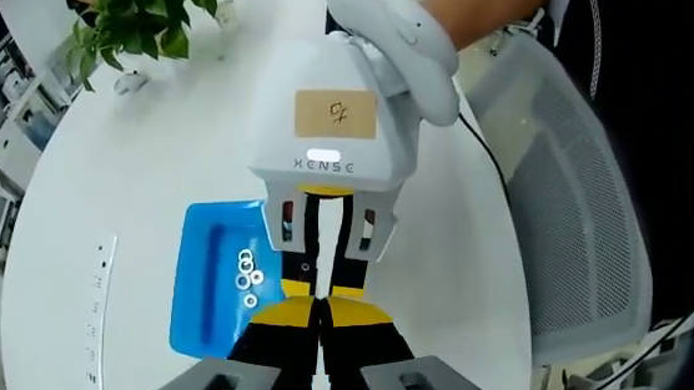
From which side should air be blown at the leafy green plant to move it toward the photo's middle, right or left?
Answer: left
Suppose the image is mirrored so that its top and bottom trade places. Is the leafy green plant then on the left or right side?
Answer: left
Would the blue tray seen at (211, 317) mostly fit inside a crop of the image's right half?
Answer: no
